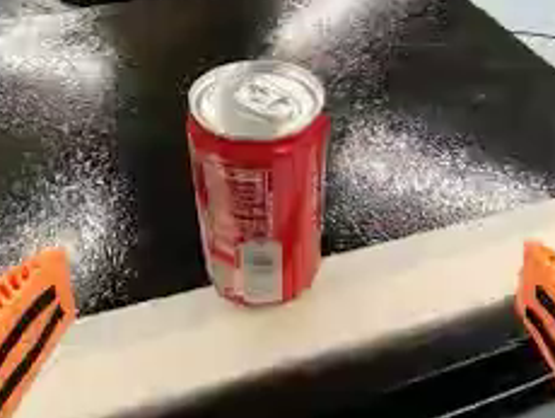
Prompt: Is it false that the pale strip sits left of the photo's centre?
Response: Yes.

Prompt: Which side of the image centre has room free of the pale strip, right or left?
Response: Left.

